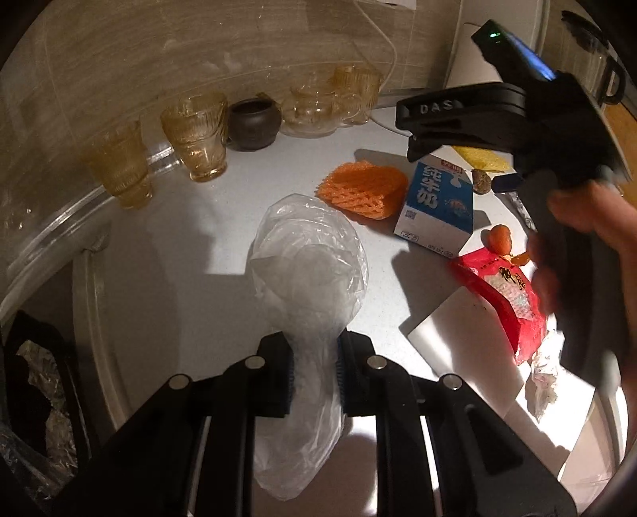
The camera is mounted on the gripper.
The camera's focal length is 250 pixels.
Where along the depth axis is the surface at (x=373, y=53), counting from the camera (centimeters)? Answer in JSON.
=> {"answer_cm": 31.6}
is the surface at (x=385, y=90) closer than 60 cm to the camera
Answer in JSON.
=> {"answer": true}
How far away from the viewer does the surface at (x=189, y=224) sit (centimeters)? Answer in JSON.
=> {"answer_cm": 21.8}
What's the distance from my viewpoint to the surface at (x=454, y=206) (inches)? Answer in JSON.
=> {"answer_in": 7.3}
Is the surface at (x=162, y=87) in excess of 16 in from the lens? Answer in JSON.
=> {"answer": false}
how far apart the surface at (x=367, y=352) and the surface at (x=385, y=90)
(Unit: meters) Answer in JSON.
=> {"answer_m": 0.508}
